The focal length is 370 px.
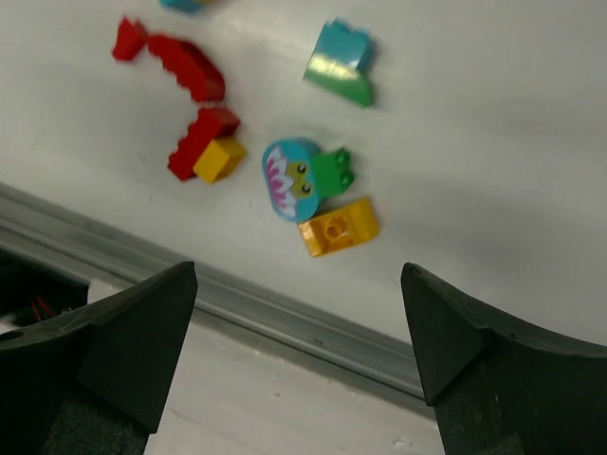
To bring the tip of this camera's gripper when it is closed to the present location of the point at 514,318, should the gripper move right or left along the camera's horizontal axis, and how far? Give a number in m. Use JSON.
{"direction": "right", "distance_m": 0.056}

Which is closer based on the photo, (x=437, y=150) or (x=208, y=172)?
(x=437, y=150)

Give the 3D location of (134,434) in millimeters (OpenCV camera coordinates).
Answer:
(-48, 57, 100)

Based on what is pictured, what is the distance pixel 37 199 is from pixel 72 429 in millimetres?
418

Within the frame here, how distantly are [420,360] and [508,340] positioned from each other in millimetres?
53

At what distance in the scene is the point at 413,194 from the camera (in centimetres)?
28.7

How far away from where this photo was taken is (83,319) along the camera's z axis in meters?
0.088

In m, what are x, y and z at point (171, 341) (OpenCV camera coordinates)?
(-0.048, 0.040, 0.125)

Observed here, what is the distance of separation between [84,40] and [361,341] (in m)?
0.368

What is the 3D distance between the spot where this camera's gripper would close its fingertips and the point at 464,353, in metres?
0.075

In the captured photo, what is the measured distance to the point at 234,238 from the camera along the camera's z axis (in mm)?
345

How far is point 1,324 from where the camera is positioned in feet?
1.355

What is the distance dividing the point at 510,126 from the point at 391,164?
8.5cm

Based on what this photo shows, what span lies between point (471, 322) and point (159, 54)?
0.945 feet

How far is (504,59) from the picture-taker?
24.3cm

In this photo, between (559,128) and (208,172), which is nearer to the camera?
(559,128)

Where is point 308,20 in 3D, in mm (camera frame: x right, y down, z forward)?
(-2, -149, 269)

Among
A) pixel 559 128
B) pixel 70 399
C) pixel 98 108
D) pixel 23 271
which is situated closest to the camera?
pixel 70 399

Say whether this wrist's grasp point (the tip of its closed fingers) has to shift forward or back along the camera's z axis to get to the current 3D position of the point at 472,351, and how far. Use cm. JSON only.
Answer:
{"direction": "back", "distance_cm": 6.6}

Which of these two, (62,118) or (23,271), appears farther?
(23,271)

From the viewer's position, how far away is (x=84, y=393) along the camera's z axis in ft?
0.260

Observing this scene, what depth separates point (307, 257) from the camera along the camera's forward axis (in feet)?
1.079

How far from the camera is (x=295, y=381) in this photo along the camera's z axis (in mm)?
369

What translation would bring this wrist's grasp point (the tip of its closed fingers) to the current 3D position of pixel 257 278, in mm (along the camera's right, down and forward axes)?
(-45, 31, 203)

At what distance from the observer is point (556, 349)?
6.7 cm

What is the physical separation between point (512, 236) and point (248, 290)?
0.236m

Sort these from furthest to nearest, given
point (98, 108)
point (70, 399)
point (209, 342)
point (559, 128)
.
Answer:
point (209, 342), point (98, 108), point (559, 128), point (70, 399)
